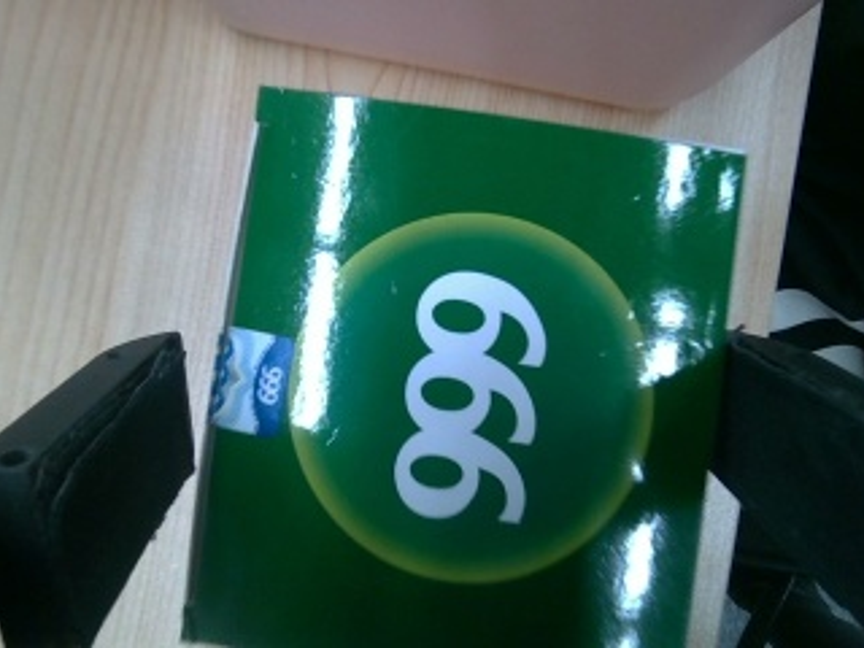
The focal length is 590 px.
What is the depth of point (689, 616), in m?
0.087
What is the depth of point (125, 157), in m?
0.167
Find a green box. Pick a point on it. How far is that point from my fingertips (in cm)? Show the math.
Where the fingertips would meet: at (436, 363), depth: about 11.4 cm
Green box: at (468, 398), depth: about 8.6 cm
Ahead = object depth - fingertip depth = 8.6 - 11.4 = -2.8 cm
Right of the fingertips: about 0.2 cm
Down from the fingertips: about 0.3 cm
Total distance = sqrt(ahead^2 + right^2 + down^2) = sqrt((-2.8)^2 + 0.2^2 + 0.3^2) = 2.8 cm
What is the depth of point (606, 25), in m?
0.127
